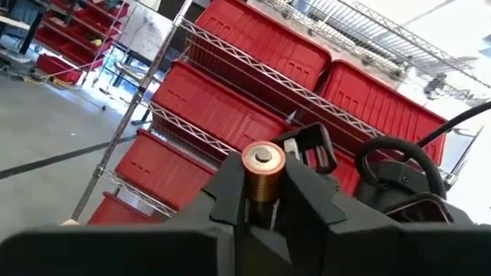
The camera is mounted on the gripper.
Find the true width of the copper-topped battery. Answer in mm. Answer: Approximately 12 mm.
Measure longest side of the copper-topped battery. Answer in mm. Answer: Approximately 20 mm.
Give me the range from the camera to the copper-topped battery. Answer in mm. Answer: Approximately 95 mm.
